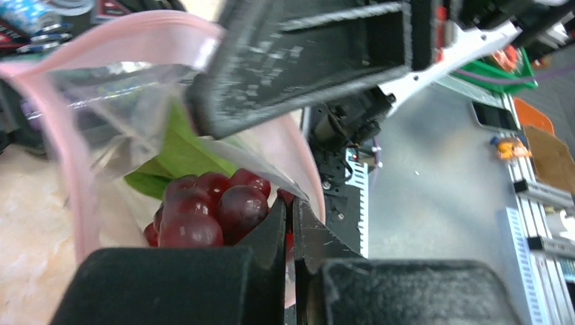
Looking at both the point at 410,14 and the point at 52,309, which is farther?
the point at 52,309

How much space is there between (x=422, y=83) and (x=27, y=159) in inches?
19.11

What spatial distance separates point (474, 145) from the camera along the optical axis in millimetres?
656

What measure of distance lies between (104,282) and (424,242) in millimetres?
539

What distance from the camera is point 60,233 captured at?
31.9 cm

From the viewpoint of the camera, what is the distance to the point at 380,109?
37.0 centimetres

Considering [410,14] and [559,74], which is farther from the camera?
[559,74]

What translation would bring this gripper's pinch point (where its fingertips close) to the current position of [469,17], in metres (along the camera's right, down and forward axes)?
(0.122, -0.119, 0.050)

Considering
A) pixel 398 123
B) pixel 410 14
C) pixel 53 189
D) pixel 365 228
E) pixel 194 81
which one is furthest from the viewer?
pixel 398 123

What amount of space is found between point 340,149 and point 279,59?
402 millimetres

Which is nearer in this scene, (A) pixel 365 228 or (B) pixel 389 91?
(B) pixel 389 91

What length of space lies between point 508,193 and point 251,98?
74.1cm

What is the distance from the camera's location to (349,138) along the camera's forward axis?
403mm

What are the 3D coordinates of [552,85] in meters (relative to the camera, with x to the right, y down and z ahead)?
(2.618, -0.774, 2.909)

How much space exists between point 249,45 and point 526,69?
0.948 meters

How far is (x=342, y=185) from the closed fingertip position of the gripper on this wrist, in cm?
33.2

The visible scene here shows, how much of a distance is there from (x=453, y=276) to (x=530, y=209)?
31.38 inches

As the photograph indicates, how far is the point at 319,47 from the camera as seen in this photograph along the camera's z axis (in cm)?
9.6

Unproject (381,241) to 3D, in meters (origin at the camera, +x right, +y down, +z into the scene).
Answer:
(0.142, 0.126, 0.465)

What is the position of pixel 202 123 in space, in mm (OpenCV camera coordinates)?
(-23, -10, 73)

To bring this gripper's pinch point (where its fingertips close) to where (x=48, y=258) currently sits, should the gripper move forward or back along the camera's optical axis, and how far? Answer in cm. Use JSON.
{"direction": "forward", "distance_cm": 15.7}

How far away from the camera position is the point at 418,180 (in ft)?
1.798

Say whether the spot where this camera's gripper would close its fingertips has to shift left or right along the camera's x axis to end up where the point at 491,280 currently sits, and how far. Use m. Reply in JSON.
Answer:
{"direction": "right", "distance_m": 0.022}

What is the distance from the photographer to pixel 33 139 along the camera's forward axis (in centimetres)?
30.0

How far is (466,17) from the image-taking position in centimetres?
20.1

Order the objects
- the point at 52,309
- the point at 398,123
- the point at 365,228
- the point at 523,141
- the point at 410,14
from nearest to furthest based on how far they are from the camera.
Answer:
the point at 410,14, the point at 52,309, the point at 365,228, the point at 398,123, the point at 523,141

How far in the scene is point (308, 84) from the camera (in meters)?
0.095
